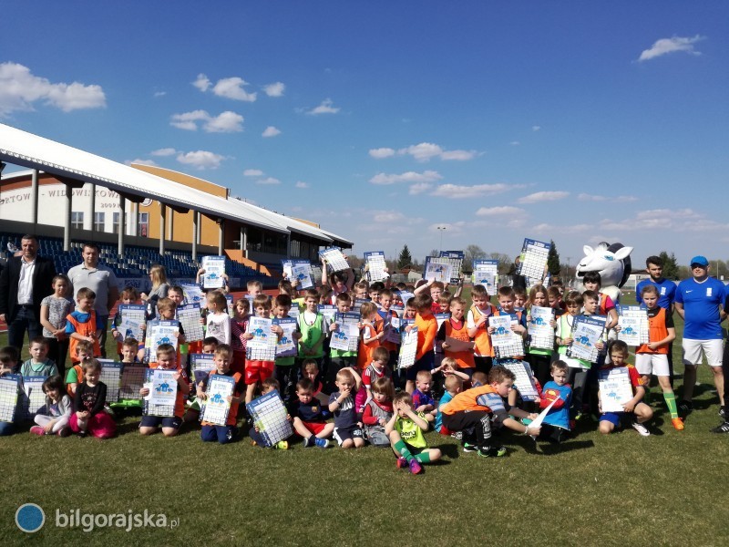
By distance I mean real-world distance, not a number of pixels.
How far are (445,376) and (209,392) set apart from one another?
3.16m

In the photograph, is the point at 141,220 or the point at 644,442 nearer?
the point at 644,442

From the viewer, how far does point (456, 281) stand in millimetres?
9375

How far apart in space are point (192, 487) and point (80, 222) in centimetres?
4044

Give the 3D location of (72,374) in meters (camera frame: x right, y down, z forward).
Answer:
(-3.64, 1.25, 6.70)

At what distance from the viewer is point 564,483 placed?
201 inches

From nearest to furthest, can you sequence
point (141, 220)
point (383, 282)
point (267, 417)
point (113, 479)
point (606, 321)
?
1. point (113, 479)
2. point (267, 417)
3. point (606, 321)
4. point (383, 282)
5. point (141, 220)

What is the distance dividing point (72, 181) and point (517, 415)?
18.6 meters

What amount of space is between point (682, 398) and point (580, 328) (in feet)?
9.37

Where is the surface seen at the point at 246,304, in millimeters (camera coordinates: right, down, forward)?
(-1711, 443, 7801)

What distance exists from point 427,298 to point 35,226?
17544mm

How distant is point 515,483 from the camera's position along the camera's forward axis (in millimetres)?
5094

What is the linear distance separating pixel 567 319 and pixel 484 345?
4.13 feet

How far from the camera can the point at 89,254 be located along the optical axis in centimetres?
773

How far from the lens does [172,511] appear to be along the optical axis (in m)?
4.36

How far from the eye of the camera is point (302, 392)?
259 inches

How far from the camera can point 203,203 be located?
29969 millimetres

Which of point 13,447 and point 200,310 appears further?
point 200,310

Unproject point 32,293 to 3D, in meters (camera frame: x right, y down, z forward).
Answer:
(-4.63, 0.27, 7.50)

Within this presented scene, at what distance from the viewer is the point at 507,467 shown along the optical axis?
554 centimetres

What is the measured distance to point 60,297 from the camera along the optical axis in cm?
731

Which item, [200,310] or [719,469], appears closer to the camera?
[719,469]

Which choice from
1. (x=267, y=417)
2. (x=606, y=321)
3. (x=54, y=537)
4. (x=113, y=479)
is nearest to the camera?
(x=54, y=537)
